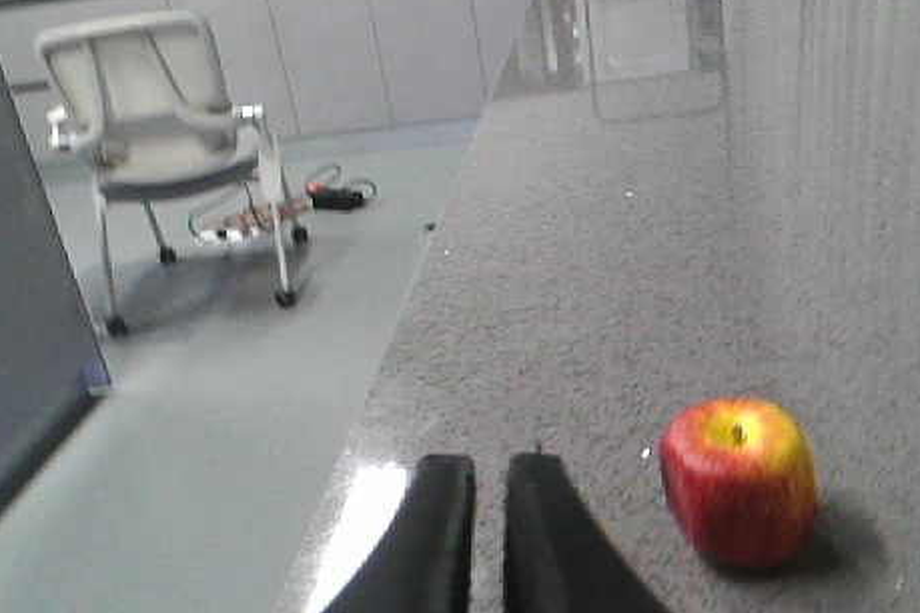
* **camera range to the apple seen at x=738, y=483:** 43.0 cm.
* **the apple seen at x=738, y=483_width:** 6.6 cm.
